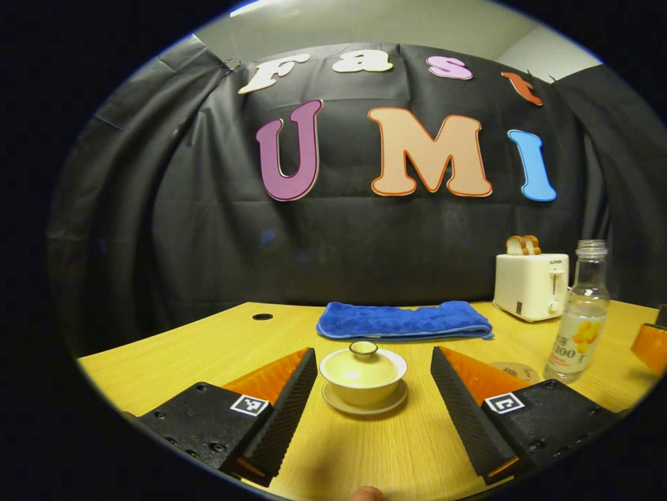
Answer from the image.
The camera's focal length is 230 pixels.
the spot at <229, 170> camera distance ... 64 centimeters
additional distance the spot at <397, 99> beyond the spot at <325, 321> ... 11 centimeters
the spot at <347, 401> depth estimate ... 16 centimeters
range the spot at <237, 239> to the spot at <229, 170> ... 26 centimeters
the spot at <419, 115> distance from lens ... 51 centimeters
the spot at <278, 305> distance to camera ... 64 centimeters
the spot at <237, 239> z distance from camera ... 65 centimeters
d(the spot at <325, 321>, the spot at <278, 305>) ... 28 centimeters
